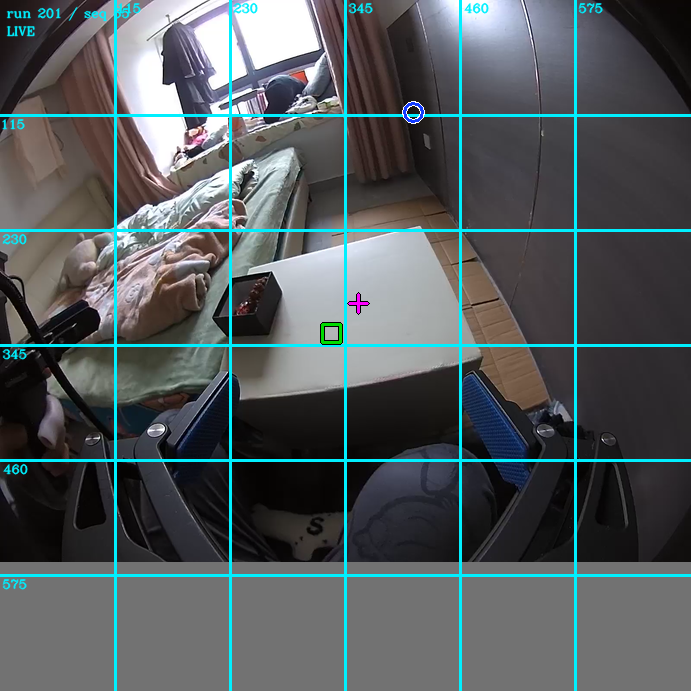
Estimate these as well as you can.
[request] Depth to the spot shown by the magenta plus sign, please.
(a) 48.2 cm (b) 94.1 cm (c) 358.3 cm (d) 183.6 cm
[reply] a
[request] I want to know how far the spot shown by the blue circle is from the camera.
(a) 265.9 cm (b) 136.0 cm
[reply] b
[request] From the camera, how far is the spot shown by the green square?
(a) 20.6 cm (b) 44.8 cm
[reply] b
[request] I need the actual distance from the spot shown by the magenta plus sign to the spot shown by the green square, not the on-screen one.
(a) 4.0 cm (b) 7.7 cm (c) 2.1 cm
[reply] b
